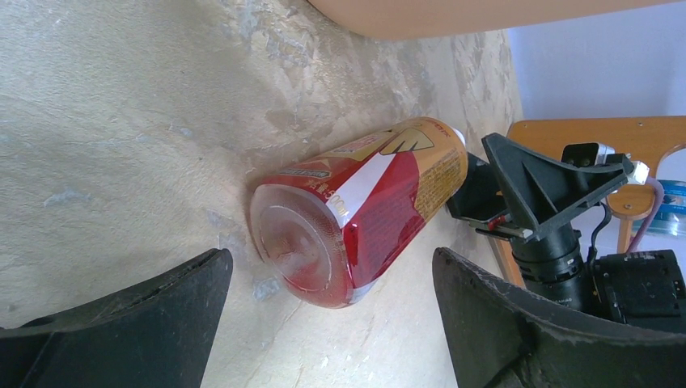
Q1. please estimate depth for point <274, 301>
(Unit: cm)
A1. 20.7

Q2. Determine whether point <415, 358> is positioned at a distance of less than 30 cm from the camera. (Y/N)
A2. N

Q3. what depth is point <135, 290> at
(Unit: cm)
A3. 9.4

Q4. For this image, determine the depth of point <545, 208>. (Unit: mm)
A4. 270

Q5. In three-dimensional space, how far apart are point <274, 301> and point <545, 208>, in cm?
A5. 21.4

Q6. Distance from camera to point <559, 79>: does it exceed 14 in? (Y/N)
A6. Y

